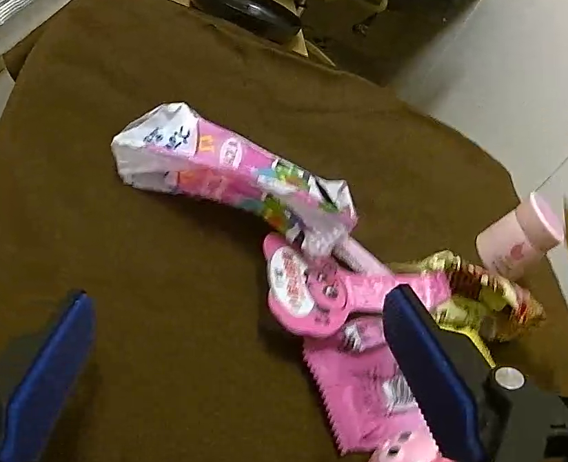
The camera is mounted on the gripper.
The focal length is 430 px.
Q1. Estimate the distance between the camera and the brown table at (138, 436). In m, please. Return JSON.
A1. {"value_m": 0.125}

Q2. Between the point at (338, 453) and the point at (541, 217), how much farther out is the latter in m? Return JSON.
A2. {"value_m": 0.133}

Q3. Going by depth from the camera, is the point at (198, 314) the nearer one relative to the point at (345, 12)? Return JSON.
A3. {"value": true}

